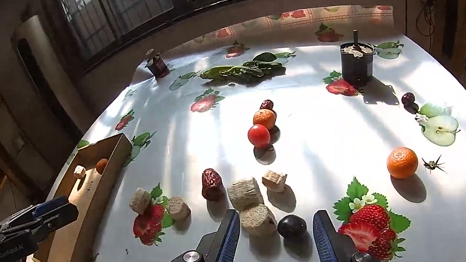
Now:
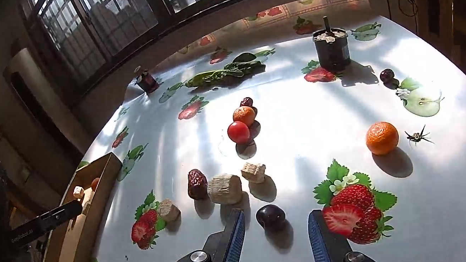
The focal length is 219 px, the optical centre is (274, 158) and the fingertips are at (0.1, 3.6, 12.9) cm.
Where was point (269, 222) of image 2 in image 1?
[293, 233]
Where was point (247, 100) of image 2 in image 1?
[268, 102]
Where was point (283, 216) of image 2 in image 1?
[304, 228]
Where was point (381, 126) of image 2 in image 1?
[403, 152]
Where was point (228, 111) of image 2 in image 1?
[245, 111]
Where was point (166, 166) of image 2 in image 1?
[175, 159]
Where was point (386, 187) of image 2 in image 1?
[401, 210]
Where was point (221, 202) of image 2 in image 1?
[240, 208]
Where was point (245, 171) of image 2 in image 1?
[267, 178]
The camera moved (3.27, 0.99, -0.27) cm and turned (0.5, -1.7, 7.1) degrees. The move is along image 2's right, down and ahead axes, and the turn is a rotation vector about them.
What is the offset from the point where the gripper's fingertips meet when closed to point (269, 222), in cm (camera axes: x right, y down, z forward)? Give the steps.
Match in image 1: (293, 233)
Lens distortion: small
With the camera's turn undone = (293, 233) rotated by (-0.5, 1.7, -7.1) degrees = (309, 232)
Disparity in x = 309 - 269 = 40 px
Pixels from centre = 309 - 274 = 35 px
Depth = (focal length · move right - pixels from centre · move ahead) / disparity = (219 · 3.27 - 35 · (-0.27)) / 40 = (716.13 - (-9.45)) / 40 = 725.58 / 40 = 18.1 cm
Right of the camera ≈ -0.5 cm
Down from the camera ≈ 5.5 cm
Offset = (right, down, depth) - fingertips = (-0.5, 5.5, 18.1) - (0.1, 3.6, 12.9) = (-0.6, 1.9, 5.2) cm
Between the fingers? no
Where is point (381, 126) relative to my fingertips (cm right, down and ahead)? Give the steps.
Match in image 1: (403, 152)
Lens distortion: too large to triangulate
Depth by eye ≈ 19.9 cm
Right of the camera ≈ 10.6 cm
Down from the camera ≈ -3.1 cm
Offset = (right, down, depth) - fingertips = (10.6, -3.1, 19.9) - (0.1, 3.6, 12.9) = (10.5, -6.7, 7.0) cm
Between the fingers? no
